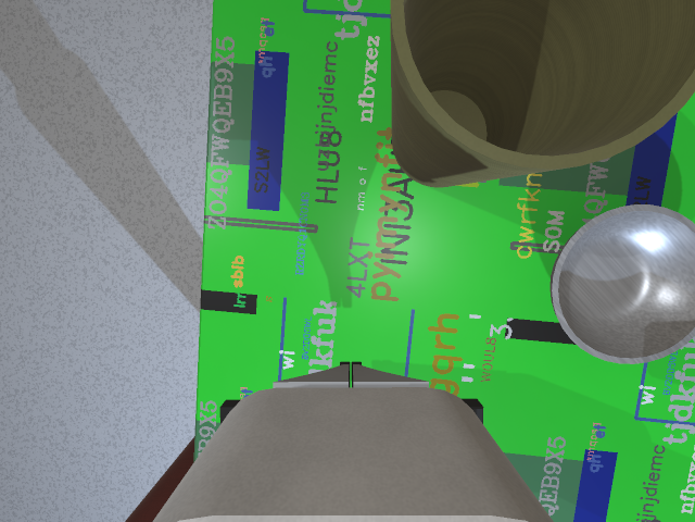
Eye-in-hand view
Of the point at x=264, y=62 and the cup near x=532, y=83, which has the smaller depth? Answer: The cup near x=532, y=83
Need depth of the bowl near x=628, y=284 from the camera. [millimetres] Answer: 156 mm
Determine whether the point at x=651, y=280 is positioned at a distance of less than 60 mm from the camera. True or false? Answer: False
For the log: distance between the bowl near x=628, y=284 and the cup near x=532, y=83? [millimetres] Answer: 120 mm
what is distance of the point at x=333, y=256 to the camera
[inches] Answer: 6.5 in
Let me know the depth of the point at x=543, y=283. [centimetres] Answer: 16.1 cm
